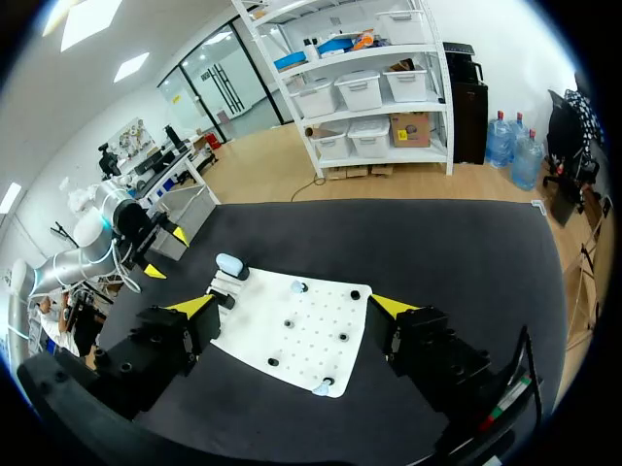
Input: For this image, determine the depth of the spot at (x=362, y=277).
Output: 11.3 inches
Input: Quick one: depth of the spot at (x=288, y=306)?
Output: 11.4 inches
Input: Which lies at a shorter distance from the camera: the spot at (x=179, y=299) or the spot at (x=173, y=186)?
Output: the spot at (x=179, y=299)
Input: Compute the depth of the spot at (x=392, y=253) in camera coordinates.
Output: 11.4 inches
